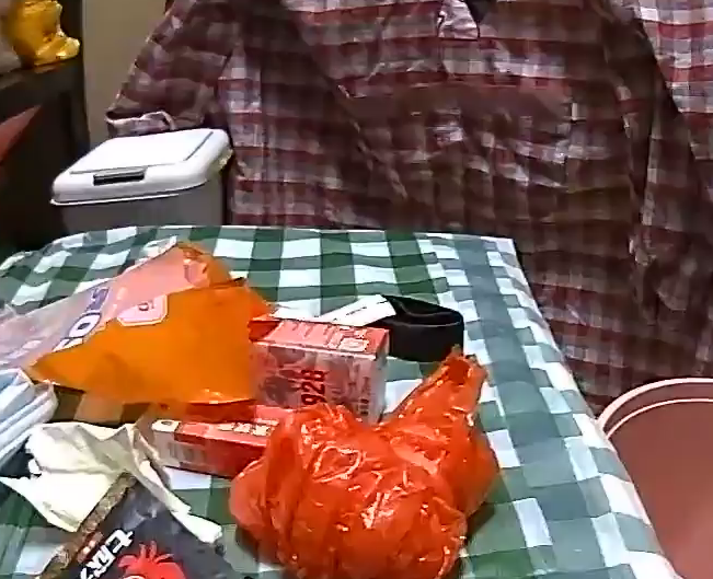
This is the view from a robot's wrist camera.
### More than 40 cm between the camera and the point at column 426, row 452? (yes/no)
No

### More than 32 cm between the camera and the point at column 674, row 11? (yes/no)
Yes

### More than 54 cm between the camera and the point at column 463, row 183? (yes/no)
Yes

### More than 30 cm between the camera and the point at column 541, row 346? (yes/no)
Yes

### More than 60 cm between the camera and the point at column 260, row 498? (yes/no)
No

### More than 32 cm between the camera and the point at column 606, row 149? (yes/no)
Yes

